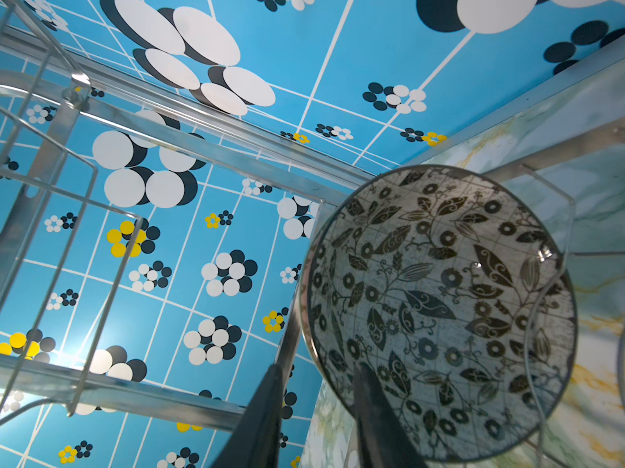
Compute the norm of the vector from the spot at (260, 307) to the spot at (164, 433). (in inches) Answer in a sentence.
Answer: That's roughly 12.7 in.
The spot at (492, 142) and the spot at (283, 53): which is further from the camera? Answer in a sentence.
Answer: The spot at (283, 53) is deeper.
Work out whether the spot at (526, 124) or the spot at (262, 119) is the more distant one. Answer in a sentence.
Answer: The spot at (262, 119), it's more distant.
